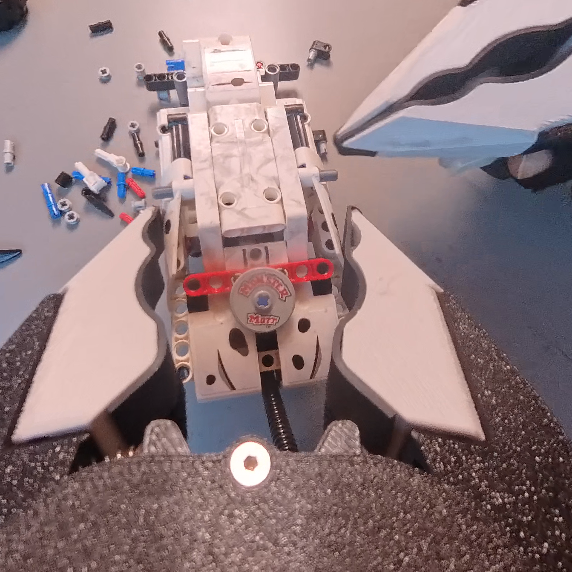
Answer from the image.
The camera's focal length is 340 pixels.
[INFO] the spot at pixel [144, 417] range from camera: 6.9 cm
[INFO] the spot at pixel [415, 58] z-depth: 12.3 cm
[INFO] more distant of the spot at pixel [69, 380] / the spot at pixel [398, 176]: the spot at pixel [398, 176]
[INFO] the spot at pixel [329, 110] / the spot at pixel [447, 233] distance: 11.4 cm
